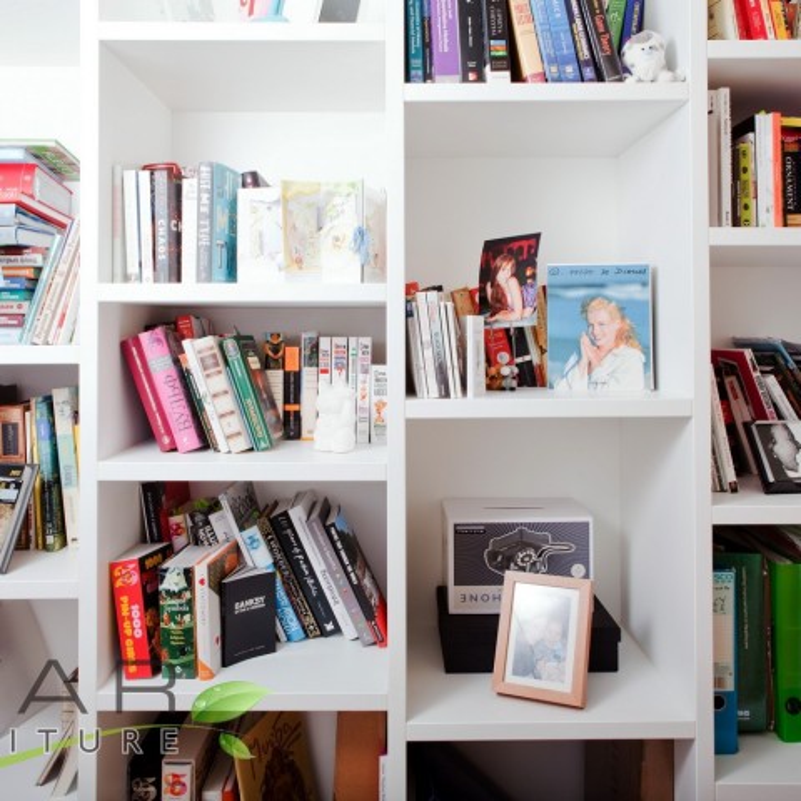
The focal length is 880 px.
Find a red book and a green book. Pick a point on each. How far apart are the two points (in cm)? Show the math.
Red book: pixel (139, 608), depth ~ 137.3 cm
Green book: pixel (751, 638), depth ~ 137.7 cm
Gap across the image ~ 95.4 cm
Depth gap = 137.7 - 137.3 = 0.4 cm
Straight-line distance = sqrt(gap across the image**2 + depth gap**2) = sqrt(95.4**2 + 0.4**2) = 95.4 cm
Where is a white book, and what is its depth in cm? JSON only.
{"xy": [317, 559], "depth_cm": 146.1}
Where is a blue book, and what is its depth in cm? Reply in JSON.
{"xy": [725, 661], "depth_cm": 135.9}
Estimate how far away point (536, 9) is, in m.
1.374
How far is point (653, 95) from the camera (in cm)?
131.4
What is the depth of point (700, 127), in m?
1.308
